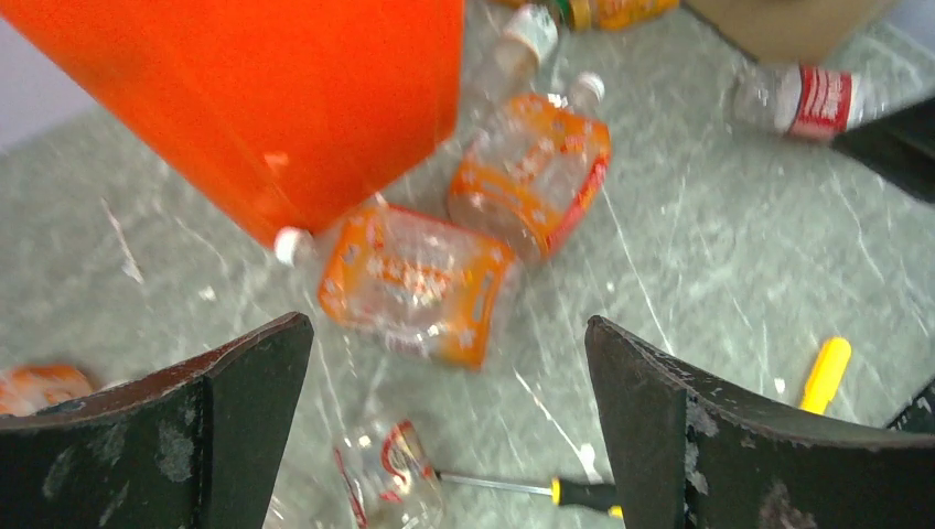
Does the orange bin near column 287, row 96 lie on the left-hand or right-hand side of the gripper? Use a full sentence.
To center on the orange bin near column 287, row 96, the arm must translate left.

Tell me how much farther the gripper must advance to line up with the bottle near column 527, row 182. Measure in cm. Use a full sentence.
The forward distance from the fingertips along the gripper's pointing direction to the bottle near column 527, row 182 is 23.2 cm.

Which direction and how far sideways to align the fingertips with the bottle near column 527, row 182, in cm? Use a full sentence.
With respect to the gripper tips, the lateral displacement of the bottle near column 527, row 182 is 5.6 cm right.

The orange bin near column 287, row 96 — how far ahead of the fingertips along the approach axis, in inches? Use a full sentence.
The approach-axis offset between the TCP and the orange bin near column 287, row 96 is 7.4 in.

